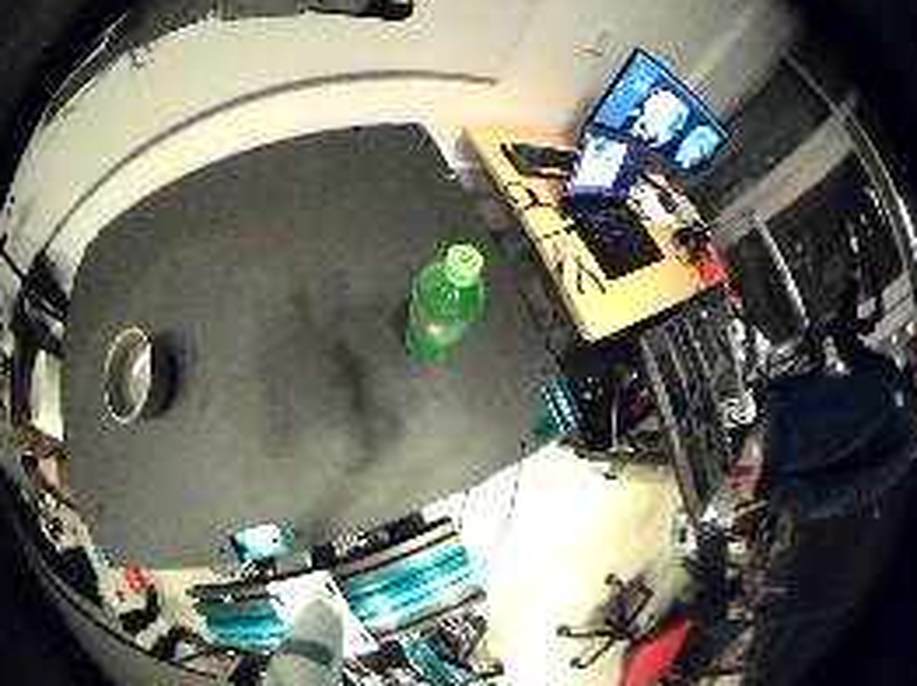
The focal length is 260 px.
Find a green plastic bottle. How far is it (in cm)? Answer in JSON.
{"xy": [446, 299], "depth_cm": 23.9}
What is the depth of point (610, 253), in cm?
60.9
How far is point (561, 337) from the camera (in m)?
1.290
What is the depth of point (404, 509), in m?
0.330
